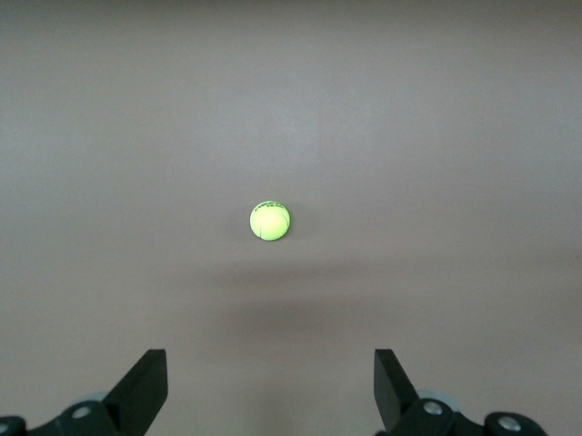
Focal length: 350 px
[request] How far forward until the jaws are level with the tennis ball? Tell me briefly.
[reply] 41.3 centimetres along the approach axis.
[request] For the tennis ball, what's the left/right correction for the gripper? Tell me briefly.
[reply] Probably 3.0 centimetres left.
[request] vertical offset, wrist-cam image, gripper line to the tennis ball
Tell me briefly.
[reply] Estimate: 3.3 centimetres up.
